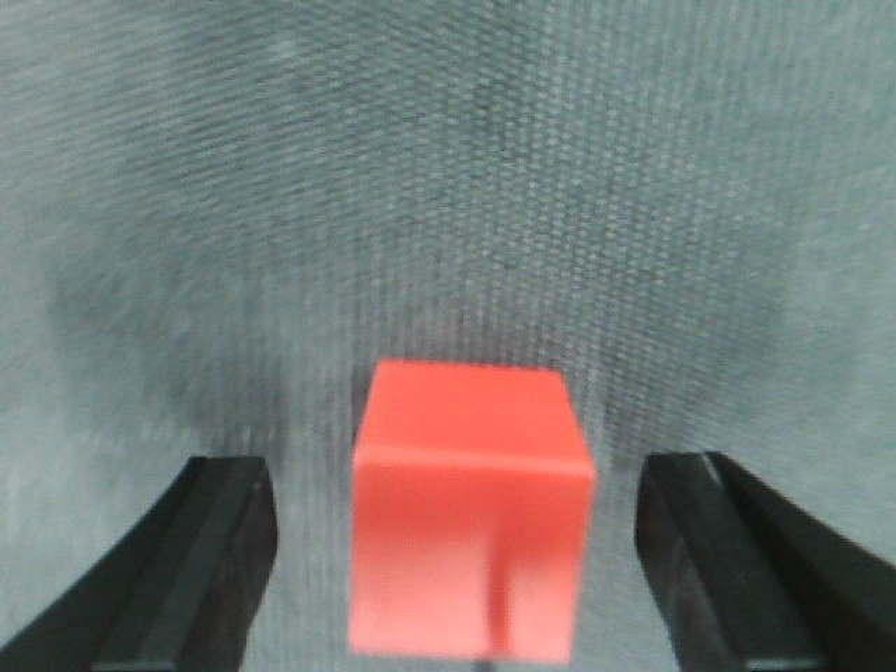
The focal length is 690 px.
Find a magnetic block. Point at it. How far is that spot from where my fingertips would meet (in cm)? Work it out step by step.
Where the fingertips would meet: at (448, 484), depth ≈ 12.0 cm
Magnetic block: at (478, 475), depth ≈ 9.8 cm
Ahead = object depth − fingertip depth = 9.8 − 12.0 = -2.2 cm
Right of the fingertips ≈ 0.4 cm
Down from the fingertips ≈ -0.7 cm
Straight-line distance = √(ahead² + right² + down²) = √((-2.2)² + 0.4² + (-0.7)²) = 2.3 cm
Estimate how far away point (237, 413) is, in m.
0.132
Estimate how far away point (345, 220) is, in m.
0.121
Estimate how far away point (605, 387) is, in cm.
12.9
